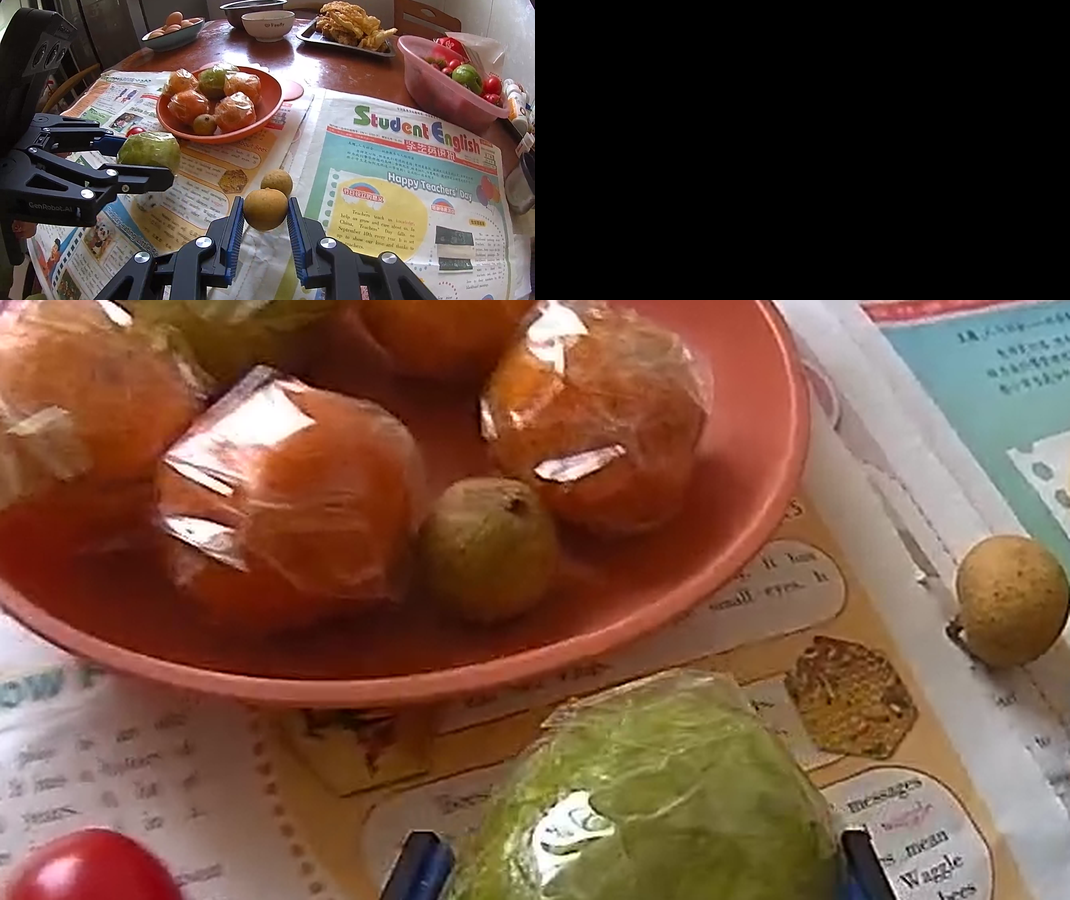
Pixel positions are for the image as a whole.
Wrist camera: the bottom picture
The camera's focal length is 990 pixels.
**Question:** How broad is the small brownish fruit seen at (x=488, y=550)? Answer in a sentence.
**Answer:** I'd put it at 2.2 centimeters.

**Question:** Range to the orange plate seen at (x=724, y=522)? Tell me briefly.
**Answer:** Roughly 16.3 centimeters from the viewpoint.

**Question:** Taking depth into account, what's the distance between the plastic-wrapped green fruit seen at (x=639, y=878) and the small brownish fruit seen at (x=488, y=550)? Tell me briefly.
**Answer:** About 7.1 centimeters, straight-line.

